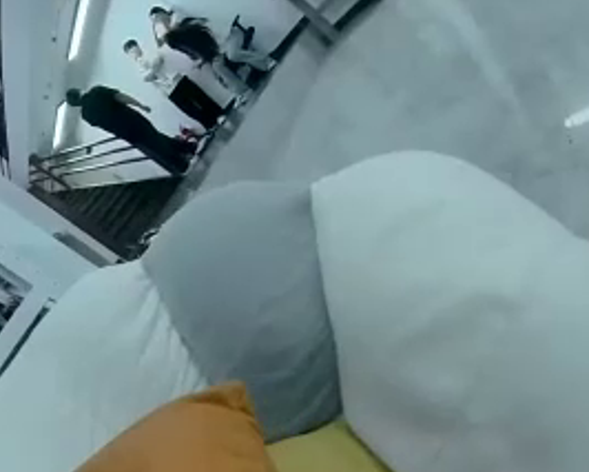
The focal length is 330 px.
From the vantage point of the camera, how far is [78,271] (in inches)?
44.50

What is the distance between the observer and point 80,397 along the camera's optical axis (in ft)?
1.172

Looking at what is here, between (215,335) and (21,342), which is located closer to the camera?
(215,335)

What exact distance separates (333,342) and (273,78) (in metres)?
2.700

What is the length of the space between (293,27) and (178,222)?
387.3cm

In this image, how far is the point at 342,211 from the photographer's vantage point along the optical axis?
36.0cm

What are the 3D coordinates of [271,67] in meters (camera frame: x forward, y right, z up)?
(3.512, -0.152, 1.731)

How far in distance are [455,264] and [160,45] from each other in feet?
15.739

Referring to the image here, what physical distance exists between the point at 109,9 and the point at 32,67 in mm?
1277

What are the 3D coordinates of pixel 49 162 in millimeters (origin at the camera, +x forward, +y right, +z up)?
(4720, -3943, 1473)

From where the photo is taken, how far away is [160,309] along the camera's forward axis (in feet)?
1.406

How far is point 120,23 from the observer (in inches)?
152.15

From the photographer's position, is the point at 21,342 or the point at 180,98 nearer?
the point at 21,342

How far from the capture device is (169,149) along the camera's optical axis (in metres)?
3.846

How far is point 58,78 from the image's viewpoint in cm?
438.8

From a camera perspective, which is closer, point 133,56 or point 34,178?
point 133,56

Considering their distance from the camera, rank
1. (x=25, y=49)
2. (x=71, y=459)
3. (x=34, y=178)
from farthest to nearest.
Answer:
(x=34, y=178), (x=25, y=49), (x=71, y=459)

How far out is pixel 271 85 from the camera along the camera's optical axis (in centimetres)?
264.1

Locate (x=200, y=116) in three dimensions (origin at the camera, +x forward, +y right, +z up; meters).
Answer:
(4.505, -1.178, 1.663)

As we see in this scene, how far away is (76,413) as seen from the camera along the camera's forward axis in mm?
345

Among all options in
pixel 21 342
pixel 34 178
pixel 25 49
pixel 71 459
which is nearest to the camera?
pixel 71 459

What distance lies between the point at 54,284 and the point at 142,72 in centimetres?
445.3

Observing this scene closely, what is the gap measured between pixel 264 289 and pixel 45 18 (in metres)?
4.836
